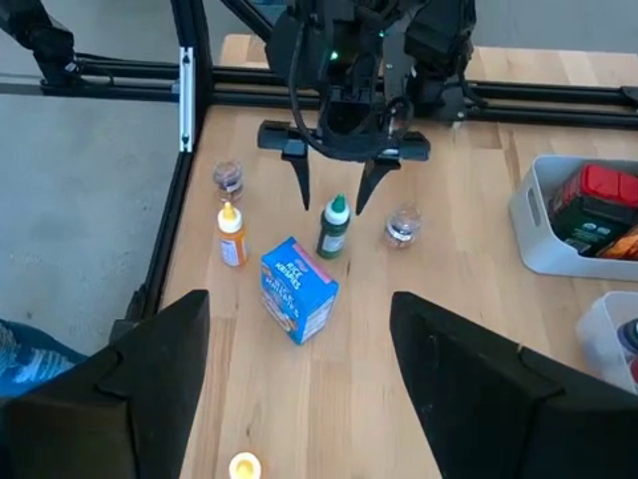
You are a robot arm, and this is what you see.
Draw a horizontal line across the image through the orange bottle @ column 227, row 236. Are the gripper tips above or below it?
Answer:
below
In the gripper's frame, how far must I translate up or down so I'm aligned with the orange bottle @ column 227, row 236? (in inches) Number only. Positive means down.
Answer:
4.8
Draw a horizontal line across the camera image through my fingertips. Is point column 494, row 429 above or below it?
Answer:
below
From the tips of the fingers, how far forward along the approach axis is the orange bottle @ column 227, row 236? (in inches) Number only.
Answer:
15.0
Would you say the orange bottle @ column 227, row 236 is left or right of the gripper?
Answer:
left
